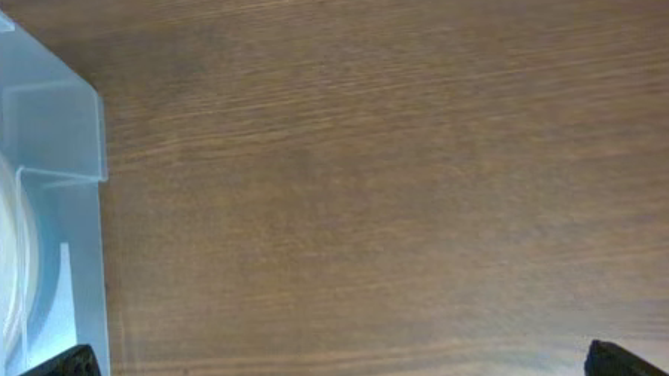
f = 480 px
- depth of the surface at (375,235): 0.327 metres
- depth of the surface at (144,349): 0.326 metres
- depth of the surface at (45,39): 0.359 metres
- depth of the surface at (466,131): 0.333 metres
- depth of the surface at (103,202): 0.341 metres
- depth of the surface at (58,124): 0.332 metres
